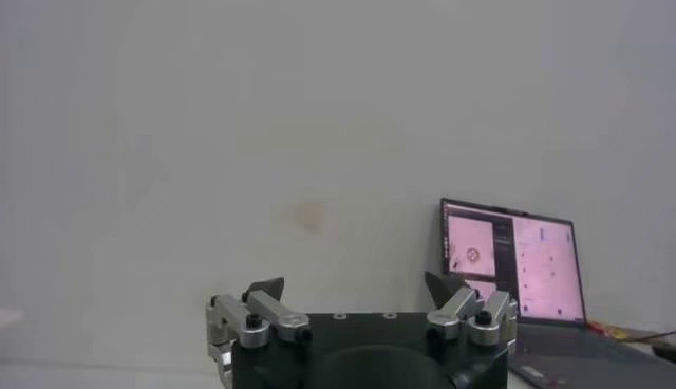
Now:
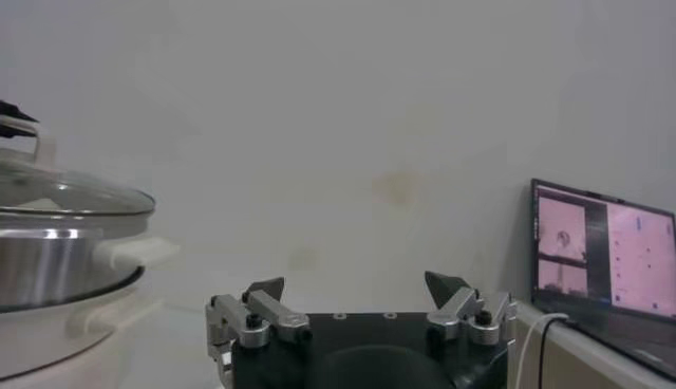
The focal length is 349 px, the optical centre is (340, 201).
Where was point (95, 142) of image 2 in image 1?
out of view
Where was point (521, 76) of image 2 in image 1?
[424, 99]
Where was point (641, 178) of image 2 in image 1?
[543, 190]
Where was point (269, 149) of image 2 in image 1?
[169, 185]
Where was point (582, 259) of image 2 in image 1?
[491, 273]
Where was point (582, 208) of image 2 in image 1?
[490, 224]
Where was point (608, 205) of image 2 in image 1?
[514, 219]
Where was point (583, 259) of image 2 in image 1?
[492, 273]
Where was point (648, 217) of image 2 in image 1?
[549, 227]
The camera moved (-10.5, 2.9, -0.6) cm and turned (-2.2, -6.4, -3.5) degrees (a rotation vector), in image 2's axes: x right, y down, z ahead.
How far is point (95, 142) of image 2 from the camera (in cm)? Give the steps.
Same point in image 1: out of view, so can't triangulate
Estimated depth ≈ 64.5 cm
